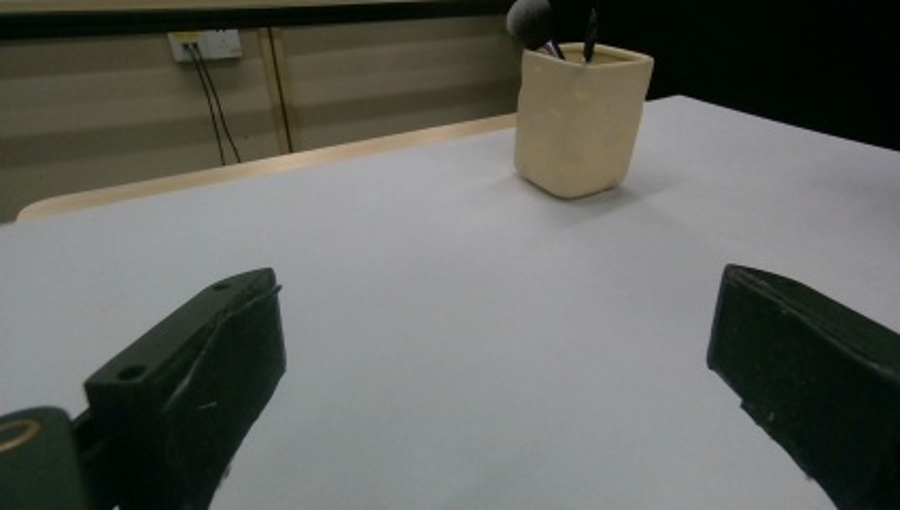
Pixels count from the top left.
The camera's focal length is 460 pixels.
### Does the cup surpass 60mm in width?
Yep.

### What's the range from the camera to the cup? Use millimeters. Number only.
342

